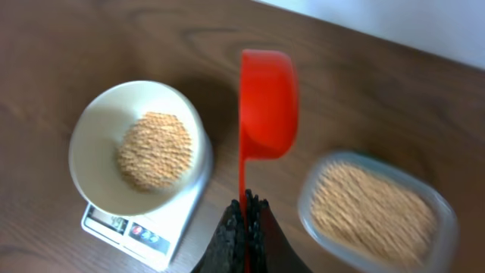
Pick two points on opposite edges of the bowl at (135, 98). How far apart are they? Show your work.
True size: about 17.1 cm
Opposite edges: (76, 185), (194, 109)
Size in pixels = sqrt((194 - 76)^2 + (185 - 109)^2) = 140 px
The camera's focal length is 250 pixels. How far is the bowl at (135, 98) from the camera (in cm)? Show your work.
Distance = focal length * true size / size in pixels = 250 * 17.1 / 140 = 30.5 cm
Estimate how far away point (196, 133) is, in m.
0.29
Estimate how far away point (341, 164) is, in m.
0.32
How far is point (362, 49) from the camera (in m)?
0.40
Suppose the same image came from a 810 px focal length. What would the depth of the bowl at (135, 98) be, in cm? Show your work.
Distance = focal length * true size / size in pixels = 810 * 17.1 / 140 = 98.9 cm
